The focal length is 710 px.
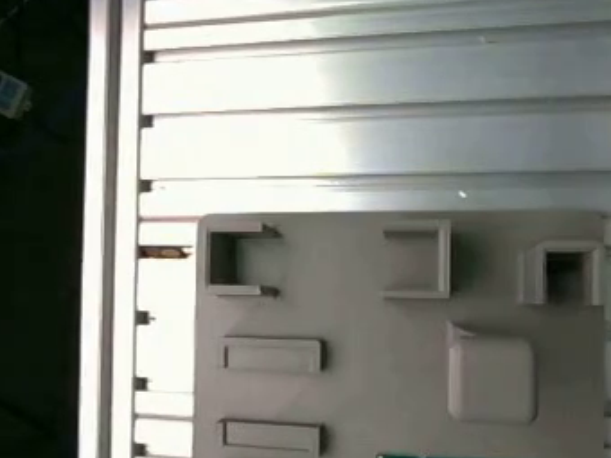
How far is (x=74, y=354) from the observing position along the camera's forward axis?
3.885 feet

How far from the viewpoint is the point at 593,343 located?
372 millimetres

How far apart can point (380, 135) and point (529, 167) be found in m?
0.080

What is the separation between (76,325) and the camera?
1191 mm

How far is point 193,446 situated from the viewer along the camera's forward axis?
0.394m

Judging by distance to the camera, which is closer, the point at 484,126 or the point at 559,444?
the point at 559,444

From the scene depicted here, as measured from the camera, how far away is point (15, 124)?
1.246 m

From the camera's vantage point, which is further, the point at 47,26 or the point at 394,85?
the point at 47,26

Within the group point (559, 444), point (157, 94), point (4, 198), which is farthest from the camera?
point (4, 198)

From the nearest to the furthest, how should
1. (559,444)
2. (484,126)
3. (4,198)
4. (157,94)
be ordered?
(559,444) → (484,126) → (157,94) → (4,198)

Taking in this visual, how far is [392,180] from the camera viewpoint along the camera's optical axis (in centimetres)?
40.0

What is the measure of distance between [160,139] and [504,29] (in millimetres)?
199

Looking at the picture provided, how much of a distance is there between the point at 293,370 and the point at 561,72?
21.0 cm

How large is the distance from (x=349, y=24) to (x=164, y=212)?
150 mm

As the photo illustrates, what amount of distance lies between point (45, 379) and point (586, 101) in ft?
3.441

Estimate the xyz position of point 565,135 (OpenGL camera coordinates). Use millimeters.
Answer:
(133, 48, -388)

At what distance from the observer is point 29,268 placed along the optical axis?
121.4 cm

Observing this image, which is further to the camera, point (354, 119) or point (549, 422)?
point (354, 119)

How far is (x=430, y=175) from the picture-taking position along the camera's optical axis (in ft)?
1.303

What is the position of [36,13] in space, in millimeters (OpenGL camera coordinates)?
(-484, 389, -1261)

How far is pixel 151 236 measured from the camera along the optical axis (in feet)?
1.372

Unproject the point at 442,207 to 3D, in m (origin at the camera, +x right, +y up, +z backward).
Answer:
(0.073, 0.011, -0.395)

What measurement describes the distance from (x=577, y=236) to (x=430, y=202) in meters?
0.075
